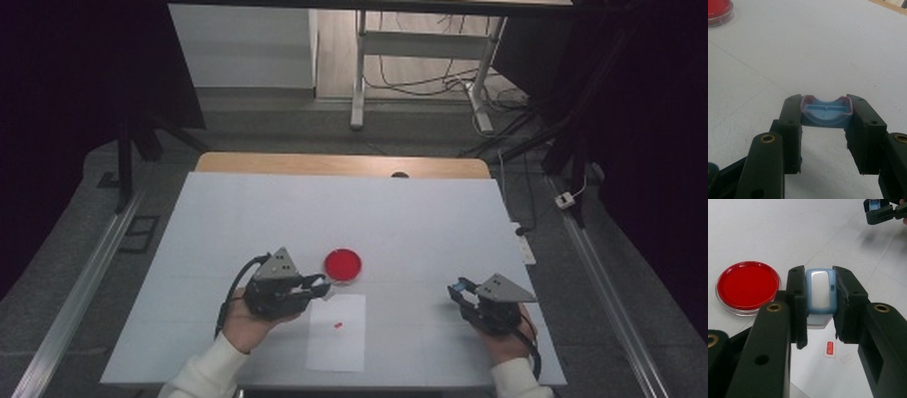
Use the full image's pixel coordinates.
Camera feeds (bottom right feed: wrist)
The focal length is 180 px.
**Question:** Work out how far the small light-blue case at (x=821, y=296) is from the camera's viewpoint.
**Answer:** 10.0 cm

**Question:** Give me the depth of the tiny red chip at (x=830, y=347).
**Answer:** 20.4 cm

**Question:** From this vantage point, how far off is point (x=833, y=298)?
**Answer:** 9.9 cm

**Question:** Quick one: depth of point (x=782, y=305)?
**Answer:** 8.1 cm

**Question:** Tell me how far into the scene point (x=772, y=245) sits, measured from the camera.
**Answer:** 28.9 cm

**Question:** Estimate the true distance between the small light-blue case at (x=821, y=296) and the tiny red chip at (x=830, y=347).
**Answer:** 12.0 cm

